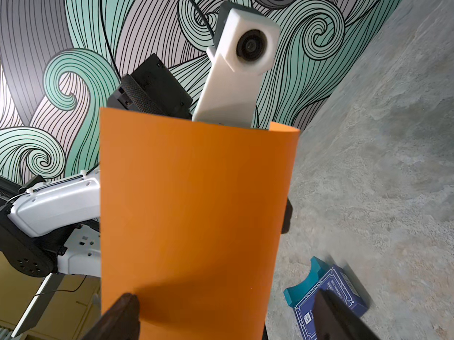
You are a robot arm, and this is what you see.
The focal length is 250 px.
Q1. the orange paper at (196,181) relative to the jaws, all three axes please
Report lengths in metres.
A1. 0.009 to the left, 0.047 up, 0.008 forward

